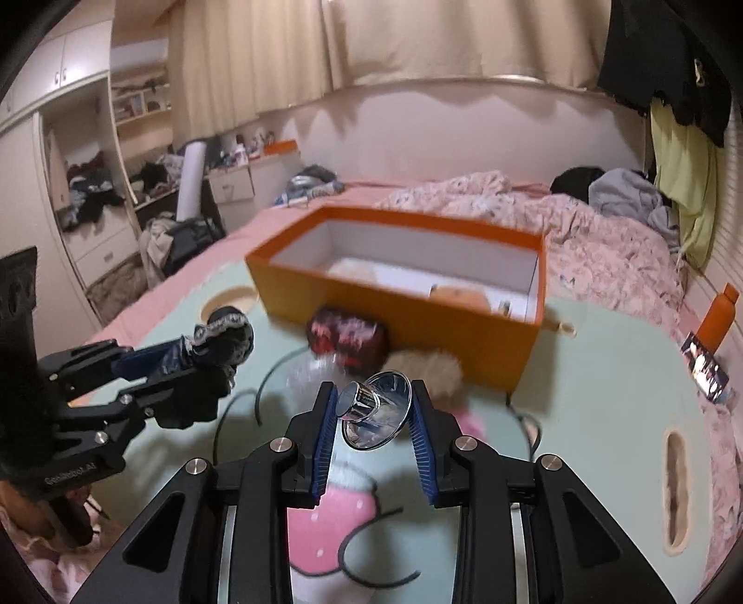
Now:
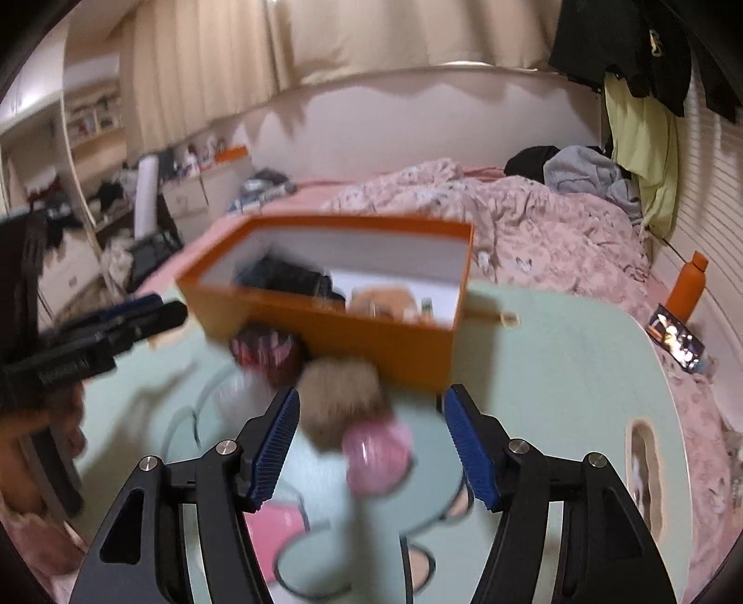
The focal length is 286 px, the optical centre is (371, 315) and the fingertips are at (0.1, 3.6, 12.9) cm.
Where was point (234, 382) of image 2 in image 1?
[310, 364]
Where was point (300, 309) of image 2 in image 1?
[395, 295]
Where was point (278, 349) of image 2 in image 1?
[362, 333]
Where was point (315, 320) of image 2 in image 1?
[403, 307]
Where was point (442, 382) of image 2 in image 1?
[516, 380]
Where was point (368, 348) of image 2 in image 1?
[452, 342]
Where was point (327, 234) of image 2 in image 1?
[397, 230]
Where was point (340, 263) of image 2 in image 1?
[407, 261]
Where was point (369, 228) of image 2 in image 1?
[437, 229]
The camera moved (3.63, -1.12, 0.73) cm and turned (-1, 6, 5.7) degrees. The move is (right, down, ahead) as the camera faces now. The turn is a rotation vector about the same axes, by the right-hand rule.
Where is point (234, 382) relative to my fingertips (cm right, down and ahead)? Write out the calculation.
In image 1: (310, 364)
Lens distortion: too large to triangulate
Estimated depth ≈ 16.5 cm
Right of the camera ≈ -8.8 cm
Down from the camera ≈ 4.3 cm
Offset = (right, down, depth) - fingertips = (-8.8, 4.3, 16.5) - (0.1, 3.6, 12.9) = (-8.9, 0.7, 3.6) cm
Would closing now pinch that exact spot? no
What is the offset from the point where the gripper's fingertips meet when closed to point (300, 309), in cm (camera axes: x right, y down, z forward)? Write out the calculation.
In image 1: (395, 295)
Lens distortion: small
Corrected for the turn = (395, 295) rotated by (1, -6, -5.7) degrees = (363, 289)
Shift in x = 363 - 300 = 63 px
Pixels from centre = 363 - 371 = -8 px
Depth = (focal length × move right - pixels from centre × move ahead) / shift = (286 × 3.63 - (-8) × 0.73) / 63 = (1038.18 - (-5.84)) / 63 = 1044.02 / 63 = 16.6 cm
Right of the camera = (x - centre x) × depth / focal length = (300 - 371) × 16.6 / 286 = -4.1 cm
Down from the camera = (y - centre y) × depth / focal length = (309 - 315) × 16.6 / 286 = -0.3 cm
Offset = (right, down, depth) - fingertips = (-4.1, -0.3, 16.6) - (0.1, 3.6, 12.9) = (-4.2, -3.9, 3.7) cm
Would closing now pinch that exact spot? no
